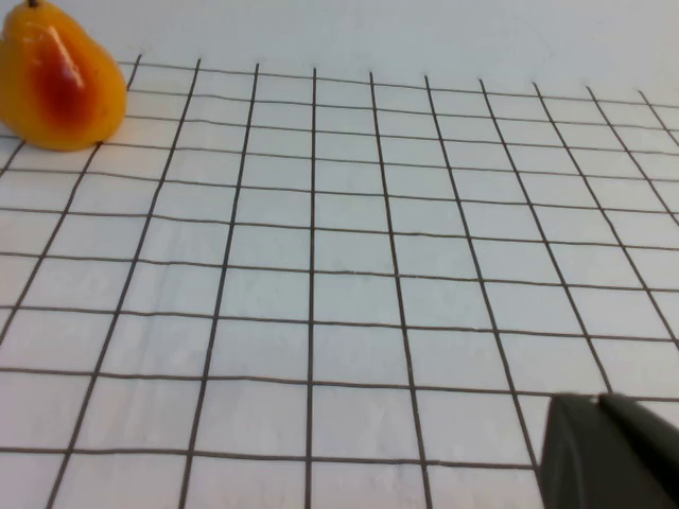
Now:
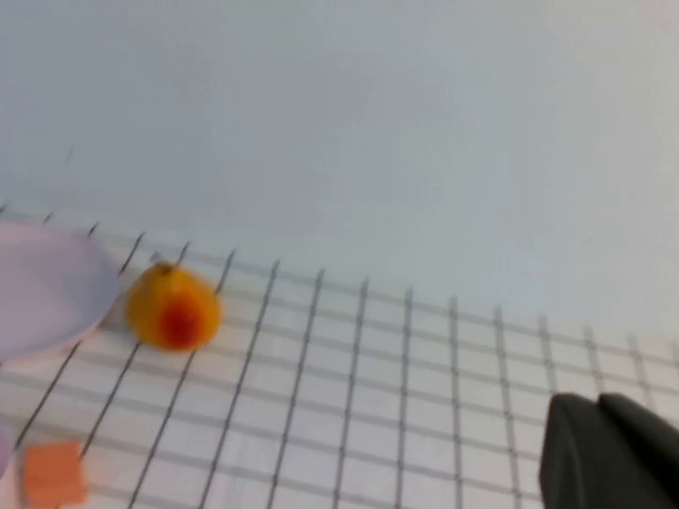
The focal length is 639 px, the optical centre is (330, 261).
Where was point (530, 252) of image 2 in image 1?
out of view
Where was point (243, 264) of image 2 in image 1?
[157, 64]
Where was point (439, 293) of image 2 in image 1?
[407, 72]
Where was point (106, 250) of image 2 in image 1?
out of view
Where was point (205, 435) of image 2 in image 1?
[121, 226]
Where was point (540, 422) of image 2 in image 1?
[558, 177]
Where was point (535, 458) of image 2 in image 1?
[560, 211]
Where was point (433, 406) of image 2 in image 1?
[421, 175]
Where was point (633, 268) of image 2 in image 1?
out of view
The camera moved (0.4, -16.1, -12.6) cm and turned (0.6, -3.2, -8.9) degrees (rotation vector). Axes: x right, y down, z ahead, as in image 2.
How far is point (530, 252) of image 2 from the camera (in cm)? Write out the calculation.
In image 1: out of view, so can't triangulate
Depth by eye ≈ 58.2 cm
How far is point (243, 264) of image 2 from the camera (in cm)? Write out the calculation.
In image 1: (157, 64)
Lens distortion: small
With the camera's turn undone = (157, 64) rotated by (-0.6, 3.2, 8.9) degrees = (226, 52)
Disparity in y = 52 - 264 = -212 px
Pixels from centre = 52 - 261 = -209 px
Depth = (focal length × move down - pixels from centre × move ahead) / disparity = (639 × (-16.1) - (-209) × (-12.6)) / (-212) = (-10287.9 - 2633.4) / (-212) = -12921.3 / (-212) = 60.9 cm
